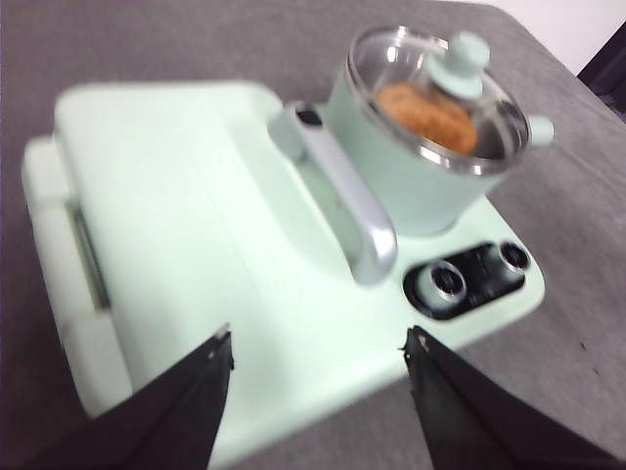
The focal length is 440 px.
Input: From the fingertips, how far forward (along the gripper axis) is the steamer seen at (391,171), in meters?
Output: about 0.21 meters
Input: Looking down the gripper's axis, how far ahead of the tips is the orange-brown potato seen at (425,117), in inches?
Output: about 10 inches
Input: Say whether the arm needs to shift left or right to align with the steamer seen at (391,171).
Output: right
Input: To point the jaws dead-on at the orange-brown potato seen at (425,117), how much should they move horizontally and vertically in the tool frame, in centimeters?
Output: right by 8 centimeters / up by 4 centimeters
